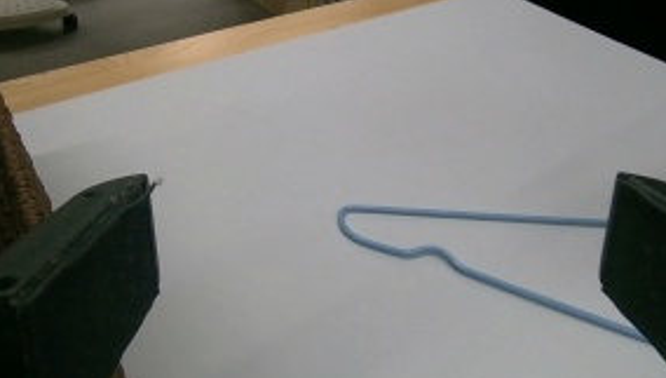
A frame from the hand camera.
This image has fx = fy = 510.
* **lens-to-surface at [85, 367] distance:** 71 mm
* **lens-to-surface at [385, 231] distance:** 345 mm
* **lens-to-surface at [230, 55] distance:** 504 mm
